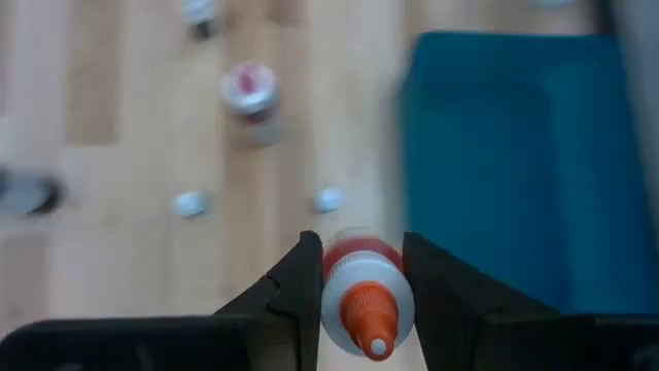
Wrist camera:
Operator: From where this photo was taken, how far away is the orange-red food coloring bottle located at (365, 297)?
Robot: 3.3 inches
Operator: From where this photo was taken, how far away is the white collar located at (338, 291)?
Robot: 3.5 inches
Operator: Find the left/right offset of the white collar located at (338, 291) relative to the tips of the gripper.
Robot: left by 0.3 inches
